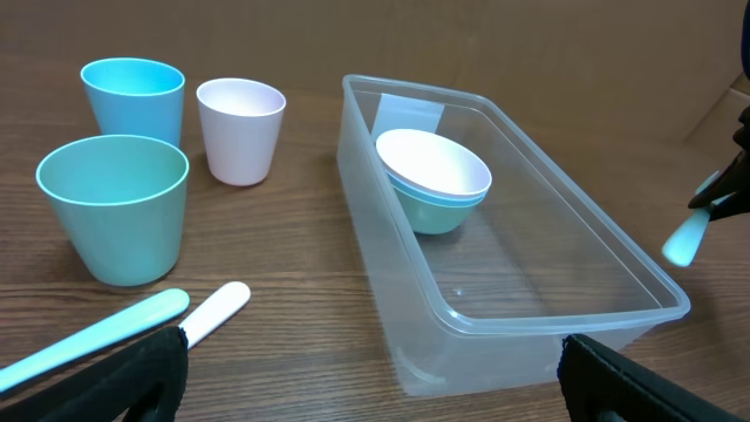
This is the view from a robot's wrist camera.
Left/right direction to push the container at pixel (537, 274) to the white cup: left.
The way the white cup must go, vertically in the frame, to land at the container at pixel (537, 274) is down.
